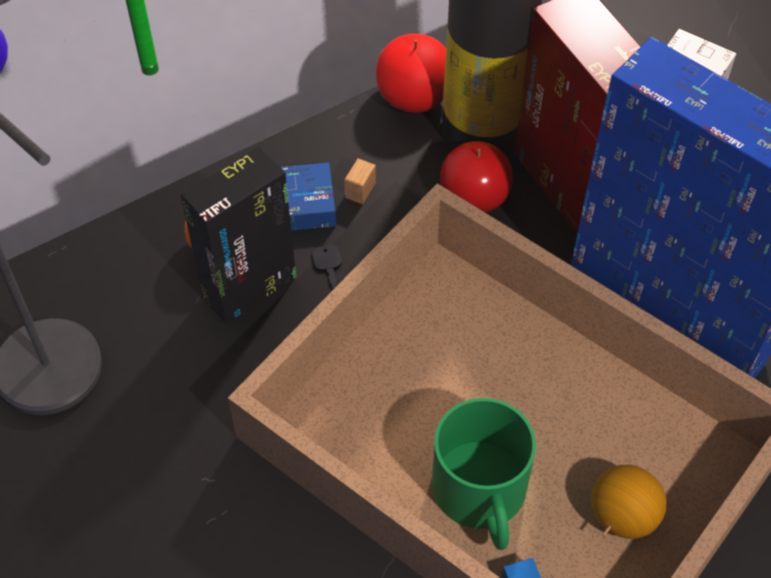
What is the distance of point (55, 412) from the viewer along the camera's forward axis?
46.83 inches

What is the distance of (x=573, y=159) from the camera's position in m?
1.24

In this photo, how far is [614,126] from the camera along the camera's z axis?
1050 mm

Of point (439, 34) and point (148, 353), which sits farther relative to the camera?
point (439, 34)

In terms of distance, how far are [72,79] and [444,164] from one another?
423 mm

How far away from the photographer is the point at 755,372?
1193 mm

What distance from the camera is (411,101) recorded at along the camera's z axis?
1.35 meters

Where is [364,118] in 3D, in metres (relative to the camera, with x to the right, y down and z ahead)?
(-0.023, -0.184, 1.390)

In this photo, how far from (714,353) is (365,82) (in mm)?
696

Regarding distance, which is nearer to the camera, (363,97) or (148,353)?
(148,353)

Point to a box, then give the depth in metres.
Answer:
[684,203], 1.055 metres

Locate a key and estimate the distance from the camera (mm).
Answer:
[327,261], 1283 mm

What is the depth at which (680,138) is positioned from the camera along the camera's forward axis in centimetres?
100.6

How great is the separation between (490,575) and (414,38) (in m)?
0.59

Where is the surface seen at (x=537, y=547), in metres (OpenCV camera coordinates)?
(0.131, 0.224, 1.118)

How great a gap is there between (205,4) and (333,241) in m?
0.33

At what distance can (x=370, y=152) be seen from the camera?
1.36 m

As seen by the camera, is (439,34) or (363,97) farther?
(439,34)

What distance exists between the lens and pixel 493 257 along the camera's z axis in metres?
1.24
